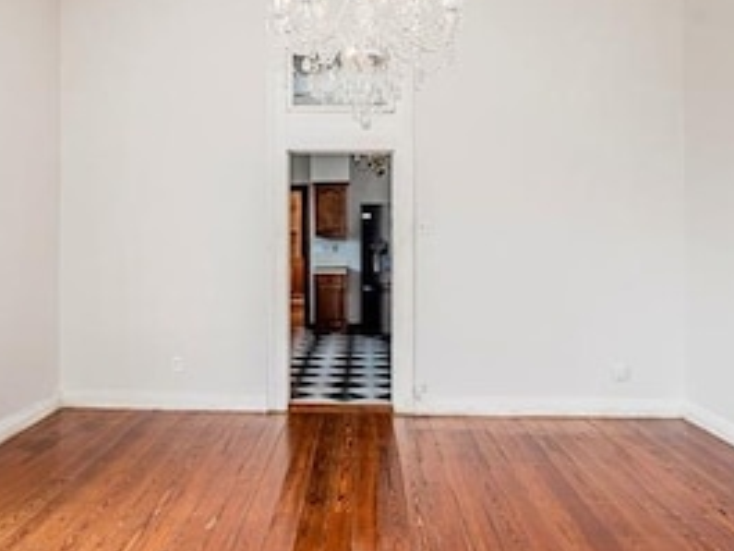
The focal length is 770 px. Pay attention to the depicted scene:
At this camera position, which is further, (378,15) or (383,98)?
(383,98)

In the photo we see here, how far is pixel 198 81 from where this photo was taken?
5444mm

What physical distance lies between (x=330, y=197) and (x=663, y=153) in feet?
19.4

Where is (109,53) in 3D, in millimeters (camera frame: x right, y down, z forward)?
(-1886, -1622, 5427)

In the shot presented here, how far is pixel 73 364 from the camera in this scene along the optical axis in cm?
555

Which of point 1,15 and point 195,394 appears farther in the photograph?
point 195,394

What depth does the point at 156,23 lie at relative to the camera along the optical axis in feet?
17.8

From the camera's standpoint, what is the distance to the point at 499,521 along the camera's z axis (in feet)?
11.5

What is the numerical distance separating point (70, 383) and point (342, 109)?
2.81 metres

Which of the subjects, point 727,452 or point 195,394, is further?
point 195,394

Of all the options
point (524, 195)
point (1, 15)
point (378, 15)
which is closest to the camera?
point (378, 15)

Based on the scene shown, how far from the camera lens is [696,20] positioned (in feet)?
17.1

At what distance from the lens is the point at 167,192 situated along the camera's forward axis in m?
5.50

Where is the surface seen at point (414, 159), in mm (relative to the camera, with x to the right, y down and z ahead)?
(320, -835, 5427)

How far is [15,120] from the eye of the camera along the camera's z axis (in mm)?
4701

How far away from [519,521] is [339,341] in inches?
240

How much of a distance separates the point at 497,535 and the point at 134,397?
3.16 m

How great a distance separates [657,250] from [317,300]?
19.3 feet

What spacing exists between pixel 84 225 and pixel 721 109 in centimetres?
439

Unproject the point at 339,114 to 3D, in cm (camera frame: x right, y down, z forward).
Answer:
(-21, -116, 545)

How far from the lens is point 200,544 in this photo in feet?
10.5

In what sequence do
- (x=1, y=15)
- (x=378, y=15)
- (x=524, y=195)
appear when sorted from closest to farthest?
(x=378, y=15)
(x=1, y=15)
(x=524, y=195)

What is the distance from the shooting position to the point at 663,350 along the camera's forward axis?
552cm
